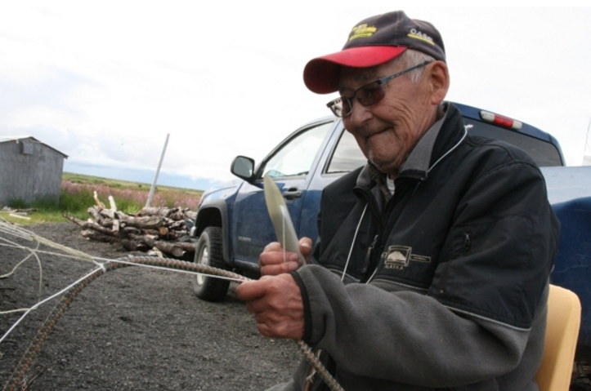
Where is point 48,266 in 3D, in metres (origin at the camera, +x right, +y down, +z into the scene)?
(-3.19, 0.92, 6.54)

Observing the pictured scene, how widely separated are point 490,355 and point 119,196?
64.2 feet

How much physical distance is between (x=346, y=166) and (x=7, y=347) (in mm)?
2562

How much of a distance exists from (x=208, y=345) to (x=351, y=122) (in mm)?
2955

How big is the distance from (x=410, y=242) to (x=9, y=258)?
6.26m

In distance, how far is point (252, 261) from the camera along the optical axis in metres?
4.98

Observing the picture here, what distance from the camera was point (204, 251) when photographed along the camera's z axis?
6176 mm

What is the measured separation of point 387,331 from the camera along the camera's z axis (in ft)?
3.76

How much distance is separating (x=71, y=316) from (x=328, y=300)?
3690 millimetres

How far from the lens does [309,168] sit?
4.37 meters

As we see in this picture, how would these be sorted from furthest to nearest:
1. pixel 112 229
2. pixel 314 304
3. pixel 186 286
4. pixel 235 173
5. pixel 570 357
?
pixel 112 229, pixel 186 286, pixel 235 173, pixel 570 357, pixel 314 304

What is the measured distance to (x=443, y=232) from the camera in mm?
1337

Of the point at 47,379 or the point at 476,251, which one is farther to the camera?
the point at 47,379

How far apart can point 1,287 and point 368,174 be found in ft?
12.0

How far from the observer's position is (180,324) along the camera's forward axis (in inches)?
181

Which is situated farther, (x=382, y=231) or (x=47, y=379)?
(x=47, y=379)

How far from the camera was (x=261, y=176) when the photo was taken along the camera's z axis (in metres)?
5.26

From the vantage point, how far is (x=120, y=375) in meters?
3.16

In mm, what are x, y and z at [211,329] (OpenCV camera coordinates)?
(-775, 1234, 4652)

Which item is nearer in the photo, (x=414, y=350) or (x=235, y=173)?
(x=414, y=350)

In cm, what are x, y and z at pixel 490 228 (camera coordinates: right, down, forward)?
(47, 8, 122)

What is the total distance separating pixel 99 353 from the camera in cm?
346

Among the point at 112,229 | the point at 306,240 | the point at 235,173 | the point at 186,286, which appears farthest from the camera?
the point at 112,229
